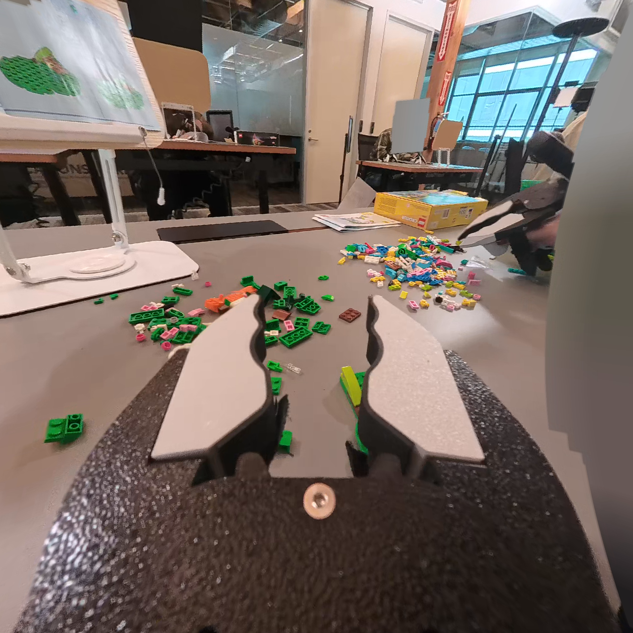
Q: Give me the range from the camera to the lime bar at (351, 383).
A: Maybe 20.6 centimetres.
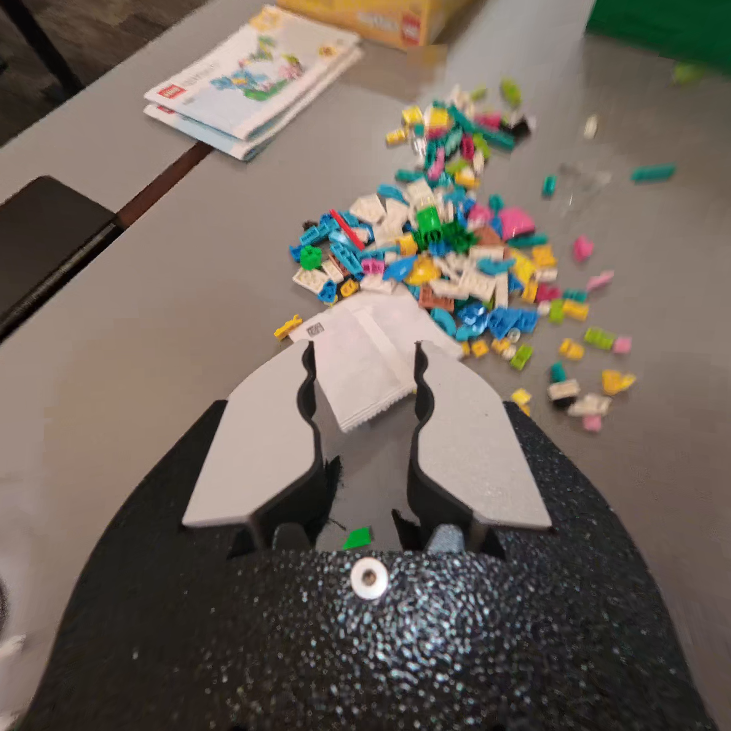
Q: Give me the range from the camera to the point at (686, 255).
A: Maybe 23.1 centimetres.
